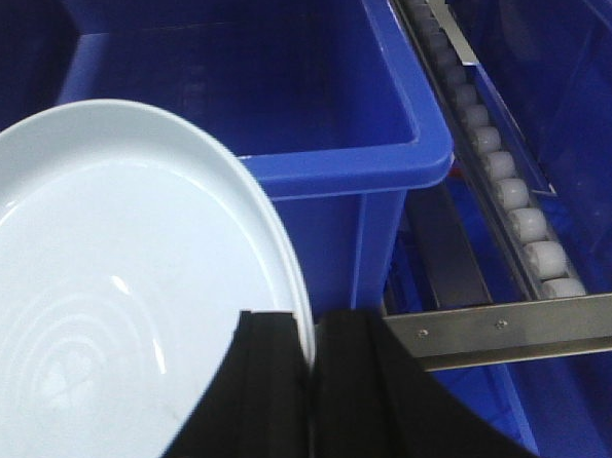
Find the real distance, not the image one, between the spot at <30, 126> and the spot at <580, 27>. [inches] No need to be exact. Just the number.
=> 14
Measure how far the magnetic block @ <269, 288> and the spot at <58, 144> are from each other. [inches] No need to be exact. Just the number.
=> not in view
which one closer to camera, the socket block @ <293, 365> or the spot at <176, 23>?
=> not in the image
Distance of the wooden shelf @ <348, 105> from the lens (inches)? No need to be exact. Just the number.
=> wooden shelf not found
Can the camera see the plates right now? Return a boolean.
=> true
The spot at <473, 278> nearer to the lens than the roller track @ <502, 176>? Return a boolean.
=> true
